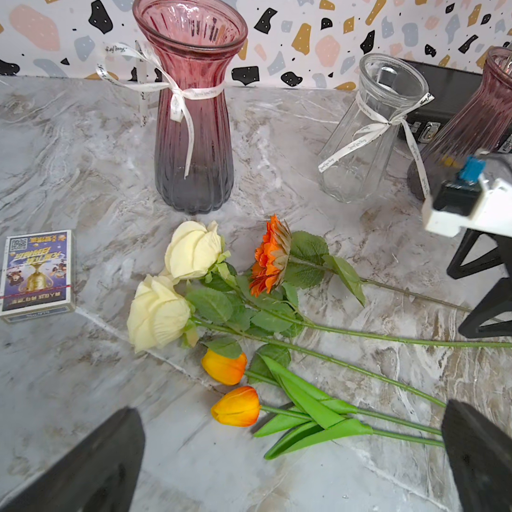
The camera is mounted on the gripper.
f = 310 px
Hey, is the orange daisy within 15 in of your fingertips right now?
=> yep
In this wrist-cam shot, is the card pack on the left or the right side of the fingers?
=> left
Is the gripper going to be short of the card pack even after moving 3.4 in in the direction it points?
=> yep
